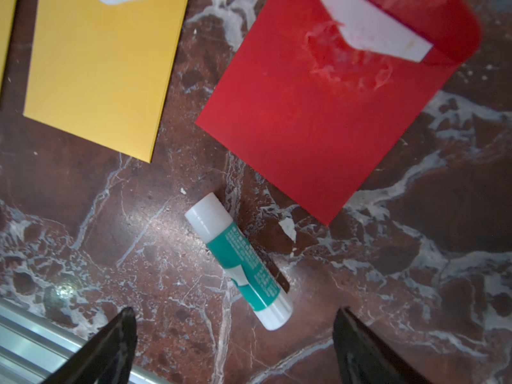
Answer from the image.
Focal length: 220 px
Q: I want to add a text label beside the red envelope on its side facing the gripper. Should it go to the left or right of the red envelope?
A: left
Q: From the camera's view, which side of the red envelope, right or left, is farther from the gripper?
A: right
